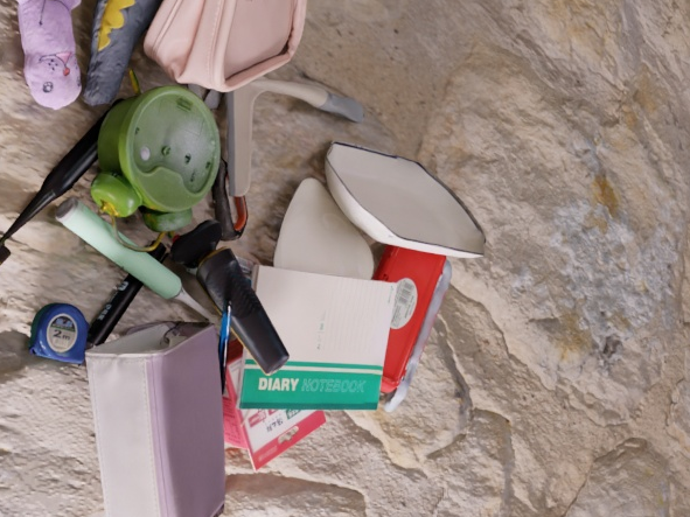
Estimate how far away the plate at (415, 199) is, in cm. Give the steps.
Edges: (327, 185), (477, 223)
True size parallel to the image plane ~ 18.5 cm
Size in pixels = sqrt((477 - 327)**2 + (223 - 185)**2) = 155 px
Focal length ~ 1070 px
Depth = focal length * true size / size in pixels = 1070 * 18.5 / 155 = 127.7 cm
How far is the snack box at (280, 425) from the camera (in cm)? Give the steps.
Edges: (230, 345), (324, 423)
True size parallel to the image plane ~ 13.2 cm
Size in pixels = sqrt((324 - 230)**2 + (423 - 345)**2) = 122 px
Depth = focal length * true size / size in pixels = 1070 * 13.2 / 122 = 115.8 cm
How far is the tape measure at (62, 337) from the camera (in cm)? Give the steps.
Edges: (59, 302), (59, 361)
True size parallel to the image plane ~ 5.4 cm
Size in pixels = 361 - 302 = 59 px
Depth = focal length * true size / size in pixels = 1070 * 5.4 / 59 = 97.9 cm
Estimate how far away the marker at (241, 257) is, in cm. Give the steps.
Edges: (168, 258), (259, 260)
True size parallel to the image plane ~ 9.6 cm
Size in pixels = sqrt((259 - 168)**2 + (260 - 258)**2) = 91 px
Depth = focal length * true size / size in pixels = 1070 * 9.6 / 91 = 112.9 cm
